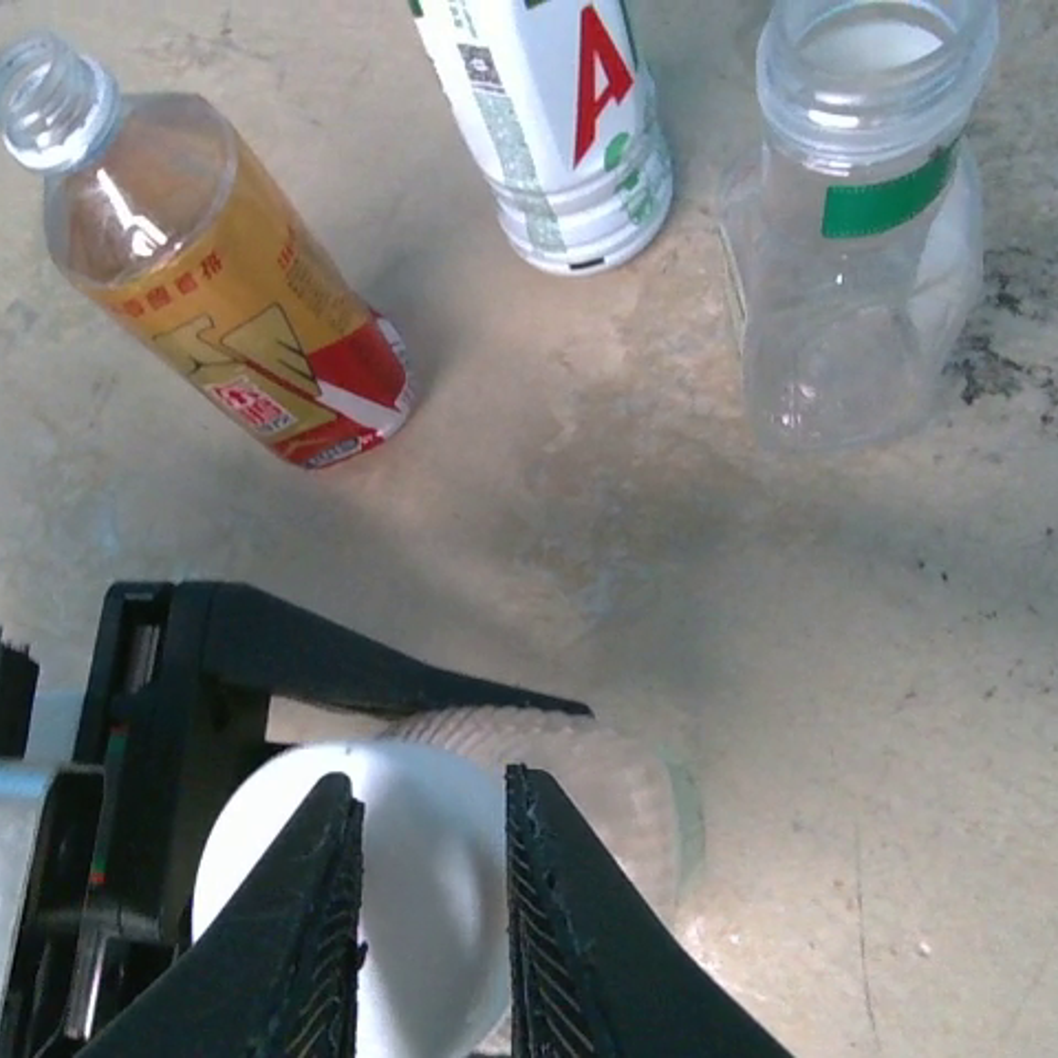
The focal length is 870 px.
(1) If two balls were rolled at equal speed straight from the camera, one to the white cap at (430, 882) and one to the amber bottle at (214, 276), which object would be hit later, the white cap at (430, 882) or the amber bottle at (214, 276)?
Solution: The amber bottle.
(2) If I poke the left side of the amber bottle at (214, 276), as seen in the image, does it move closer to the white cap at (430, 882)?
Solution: Yes.
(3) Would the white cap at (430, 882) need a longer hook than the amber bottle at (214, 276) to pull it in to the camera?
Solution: No.
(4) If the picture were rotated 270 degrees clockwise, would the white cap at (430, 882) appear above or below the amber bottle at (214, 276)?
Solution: Above.
